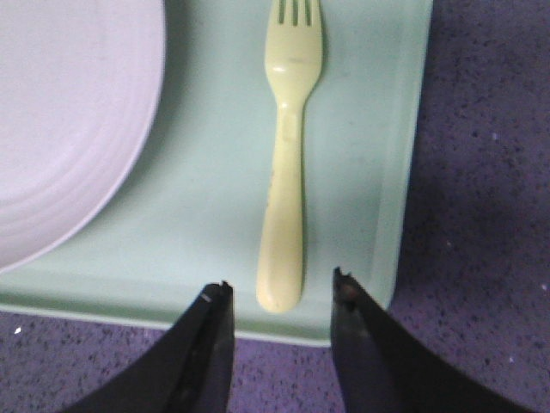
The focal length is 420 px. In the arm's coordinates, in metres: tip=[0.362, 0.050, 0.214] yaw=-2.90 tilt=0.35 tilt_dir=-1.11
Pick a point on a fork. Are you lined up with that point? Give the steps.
Fork: at (295, 33)
Going straight down, the gripper lands at: (296, 259)
Gap right in the picture ~ 0.002 m
Gap up in the picture ~ 0.105 m
Picture right, in the arm's axes = (cos(yaw), sin(yaw)) = (cos(-2.90), sin(-2.90)) = (-0.971, -0.239)
Picture up, in the arm's axes = (-sin(yaw), cos(yaw)) = (0.239, -0.971)
Move = gap right * picture right + gap up * picture up = 0.002 * (-0.971, -0.239) + 0.105 * (0.239, -0.971) = (0.023, -0.102) m
Goal = tip + move = (0.362, 0.050) + (0.023, -0.102) = (0.385, -0.052) m
Distance to move = sqrt(0.023**2 + (-0.102)**2) = 0.105 m
Lined up (within 0.02 m)? 0.105 >= 0.02, so no
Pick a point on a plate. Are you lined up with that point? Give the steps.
Plate: at (82, 62)
Going straight down, the gripper lands at: (296, 259)
Gap right in the picture ~ -0.100 m
Gap up in the picture ~ 0.098 m
Picture right, in the arm's axes = (cos(yaw), sin(yaw)) = (cos(-2.90), sin(-2.90)) = (-0.971, -0.239)
Picture up, in the arm's axes = (-sin(yaw), cos(yaw)) = (0.239, -0.971)
Move = gap right * picture right + gap up * picture up = -0.100 * (-0.971, -0.239) + 0.098 * (0.239, -0.971) = (0.121, -0.071) m
Goal = tip + move = (0.362, 0.050) + (0.121, -0.071) = (0.483, -0.021) m
Distance to move = sqrt(0.121**2 + (-0.071)**2) = 0.140 m
Lined up (within 0.02 m)? 0.140 >= 0.02, so no
